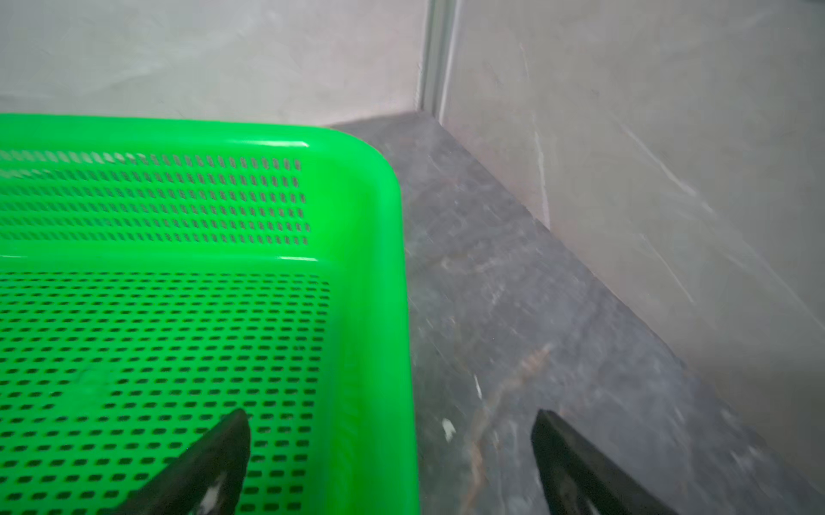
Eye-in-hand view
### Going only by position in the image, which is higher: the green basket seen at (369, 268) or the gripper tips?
The green basket seen at (369, 268).

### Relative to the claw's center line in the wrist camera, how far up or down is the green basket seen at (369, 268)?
3 centimetres up.

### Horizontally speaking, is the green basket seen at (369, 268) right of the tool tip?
No.

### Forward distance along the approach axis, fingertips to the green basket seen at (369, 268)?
About 5 centimetres.

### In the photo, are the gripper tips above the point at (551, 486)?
Yes.

